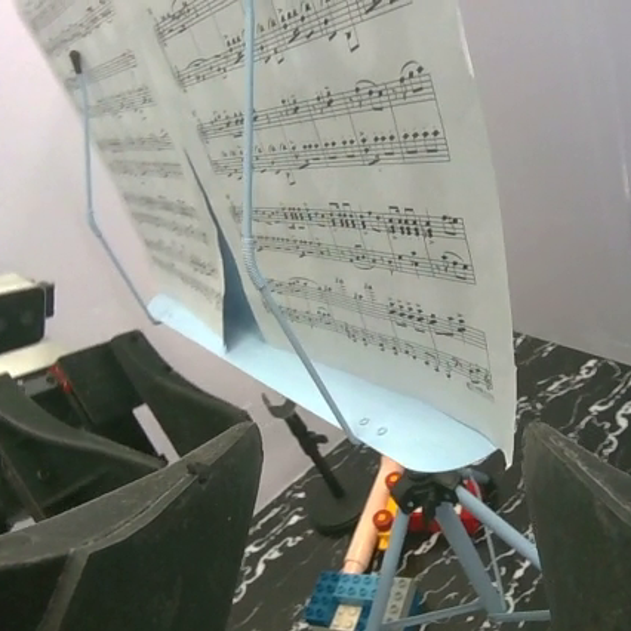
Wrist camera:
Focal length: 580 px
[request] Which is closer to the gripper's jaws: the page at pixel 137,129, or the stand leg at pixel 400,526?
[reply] page
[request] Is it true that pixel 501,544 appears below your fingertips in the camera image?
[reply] yes
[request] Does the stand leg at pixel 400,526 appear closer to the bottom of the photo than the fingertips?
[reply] yes
